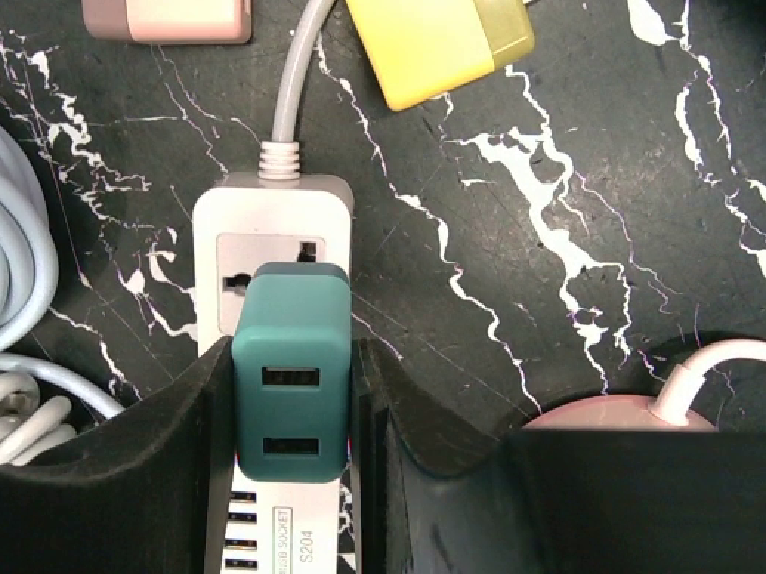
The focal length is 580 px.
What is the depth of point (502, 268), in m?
0.209
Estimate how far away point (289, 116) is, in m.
0.184
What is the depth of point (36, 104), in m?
0.198
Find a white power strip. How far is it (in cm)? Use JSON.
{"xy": [255, 222], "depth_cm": 17.6}
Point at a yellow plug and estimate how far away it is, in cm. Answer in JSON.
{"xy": [438, 8], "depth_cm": 15.9}
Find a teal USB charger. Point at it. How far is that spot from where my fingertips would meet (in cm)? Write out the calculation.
Where the fingertips would meet: at (297, 349), depth ≈ 14.9 cm
Teal USB charger: at (293, 330), depth ≈ 12.6 cm
Forward = object depth − fingertip depth = 12.6 − 14.9 = -2.3 cm
Right of the fingertips ≈ 0.0 cm
Down from the fingertips ≈ -0.7 cm
Distance = √(forward² + right² + down²) = √((-2.3)² + 0.0² + (-0.7)²) = 2.4 cm
